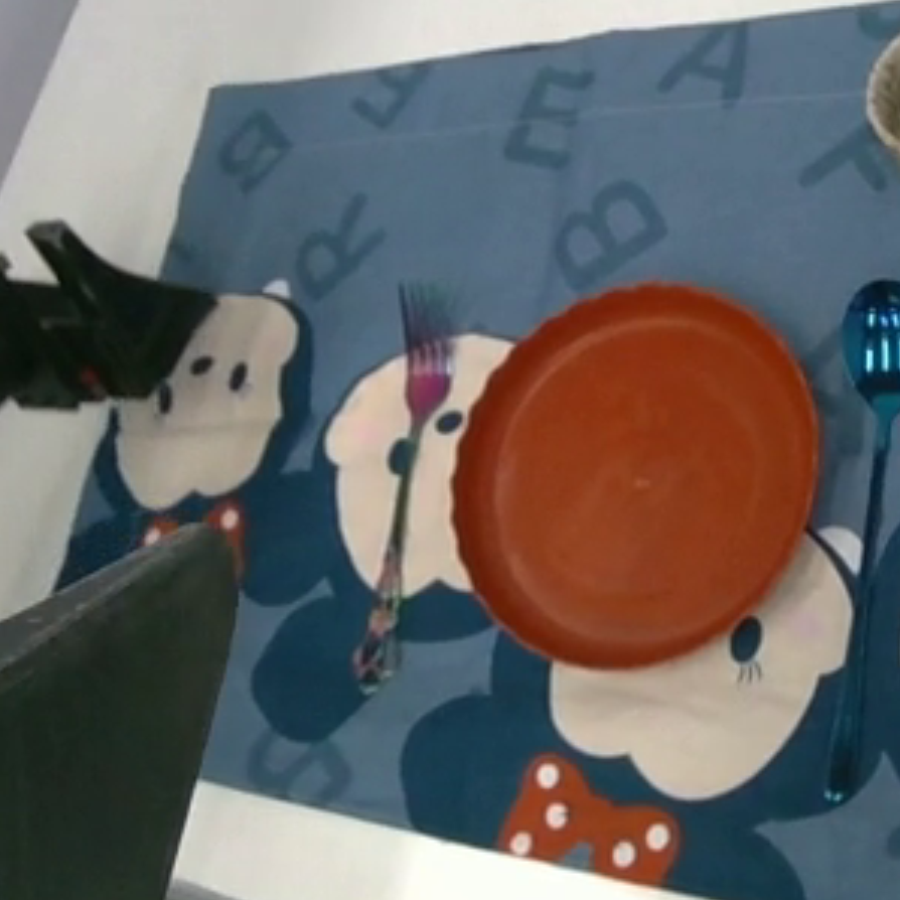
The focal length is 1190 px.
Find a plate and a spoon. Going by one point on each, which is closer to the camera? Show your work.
Plate: pixel (644, 439), depth ≈ 53.8 cm
Spoon: pixel (892, 339), depth ≈ 48.4 cm
Compare the depths: 48.4 < 53.8
Closer to the camera: spoon
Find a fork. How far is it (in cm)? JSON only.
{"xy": [421, 303], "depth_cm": 62.6}
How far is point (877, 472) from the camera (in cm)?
48.7
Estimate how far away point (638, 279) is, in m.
0.57
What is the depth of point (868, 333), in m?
0.49
